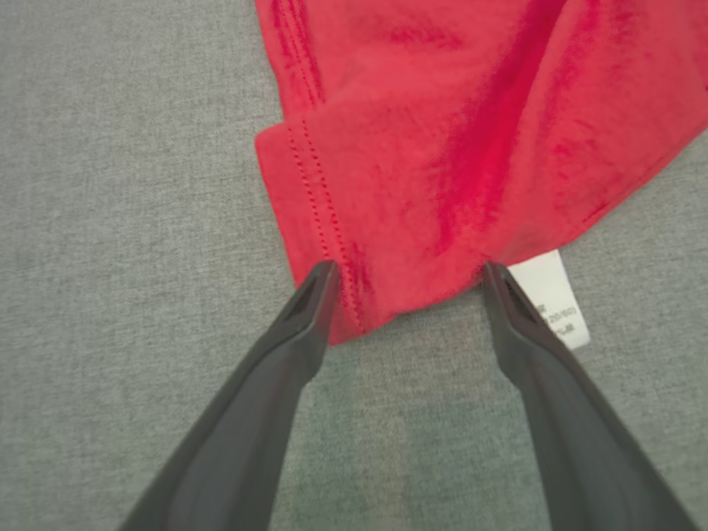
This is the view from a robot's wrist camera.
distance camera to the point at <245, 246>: 13 cm
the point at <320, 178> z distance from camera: 11 cm
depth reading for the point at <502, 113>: 11 cm
